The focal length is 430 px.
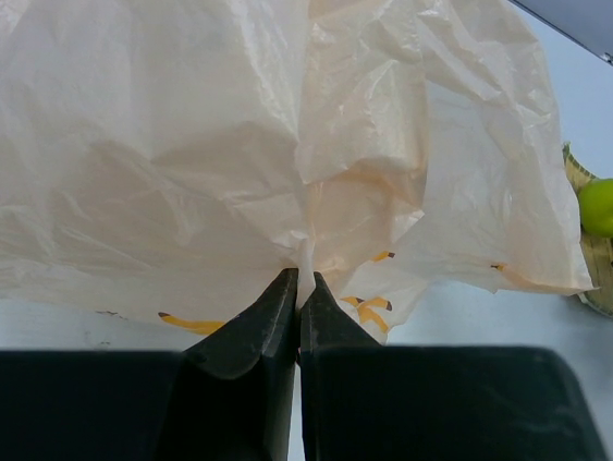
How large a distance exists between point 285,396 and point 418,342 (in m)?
0.288

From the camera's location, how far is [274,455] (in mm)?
85

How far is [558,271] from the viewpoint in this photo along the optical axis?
0.246 m

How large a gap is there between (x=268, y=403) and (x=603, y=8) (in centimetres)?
91.3

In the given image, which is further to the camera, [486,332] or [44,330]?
[486,332]

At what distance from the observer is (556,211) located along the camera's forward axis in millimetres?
234

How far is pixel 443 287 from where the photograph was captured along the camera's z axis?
40.6cm

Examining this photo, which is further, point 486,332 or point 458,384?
point 486,332

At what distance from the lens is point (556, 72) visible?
0.666m

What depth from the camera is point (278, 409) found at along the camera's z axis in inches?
3.63

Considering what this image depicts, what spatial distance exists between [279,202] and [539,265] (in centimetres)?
19.3

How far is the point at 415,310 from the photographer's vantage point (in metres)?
0.381

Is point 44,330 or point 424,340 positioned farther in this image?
point 424,340

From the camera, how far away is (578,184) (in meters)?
0.564

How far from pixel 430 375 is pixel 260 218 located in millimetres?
106

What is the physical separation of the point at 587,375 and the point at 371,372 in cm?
55.5

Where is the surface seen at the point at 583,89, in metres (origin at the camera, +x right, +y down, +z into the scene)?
(0.463, -0.235, 0.694)

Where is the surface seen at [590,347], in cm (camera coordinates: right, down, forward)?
(33.4, 13.7, 48.6)

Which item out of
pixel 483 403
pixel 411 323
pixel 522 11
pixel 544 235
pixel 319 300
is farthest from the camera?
pixel 522 11

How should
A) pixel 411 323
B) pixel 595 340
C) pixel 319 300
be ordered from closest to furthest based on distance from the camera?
pixel 319 300, pixel 411 323, pixel 595 340

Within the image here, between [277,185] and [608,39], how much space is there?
92.2 cm

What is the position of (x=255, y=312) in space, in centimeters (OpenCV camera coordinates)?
(-1.2, 2.0, 10.2)

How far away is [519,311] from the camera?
1.467 ft
